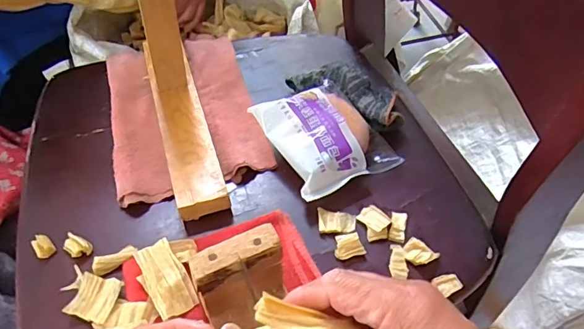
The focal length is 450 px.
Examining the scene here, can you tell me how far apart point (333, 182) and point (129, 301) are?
19.5cm

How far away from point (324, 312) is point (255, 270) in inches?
2.36

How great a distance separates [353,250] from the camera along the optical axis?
37.9cm

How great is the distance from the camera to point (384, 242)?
15.30 inches

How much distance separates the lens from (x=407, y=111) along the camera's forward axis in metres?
0.50

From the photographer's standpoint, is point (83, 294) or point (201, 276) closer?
point (201, 276)

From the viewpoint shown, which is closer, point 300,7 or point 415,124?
point 415,124

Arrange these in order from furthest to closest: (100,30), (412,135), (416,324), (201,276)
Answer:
(100,30), (412,135), (201,276), (416,324)

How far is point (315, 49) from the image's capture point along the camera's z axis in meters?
0.57

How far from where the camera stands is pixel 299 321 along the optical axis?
0.25 metres

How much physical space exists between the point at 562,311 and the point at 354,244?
432 millimetres

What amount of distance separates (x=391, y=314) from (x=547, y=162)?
6.54 inches

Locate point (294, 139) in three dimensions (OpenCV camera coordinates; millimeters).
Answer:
(3, -23, 423)

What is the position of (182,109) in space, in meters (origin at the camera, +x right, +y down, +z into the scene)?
(-0.113, -0.057, 0.469)

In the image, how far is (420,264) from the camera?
1.219 ft

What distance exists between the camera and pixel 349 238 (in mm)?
385

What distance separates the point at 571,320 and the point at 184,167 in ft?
1.85

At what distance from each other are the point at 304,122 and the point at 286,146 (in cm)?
2.9

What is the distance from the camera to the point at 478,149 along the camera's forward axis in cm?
82.5

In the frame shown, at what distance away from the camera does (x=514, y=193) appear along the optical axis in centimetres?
34.9

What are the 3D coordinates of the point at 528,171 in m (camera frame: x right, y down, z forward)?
(0.174, 0.005, 0.333)

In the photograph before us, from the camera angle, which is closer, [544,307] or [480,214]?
[480,214]

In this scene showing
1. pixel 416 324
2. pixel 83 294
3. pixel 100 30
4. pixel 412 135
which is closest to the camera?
pixel 416 324
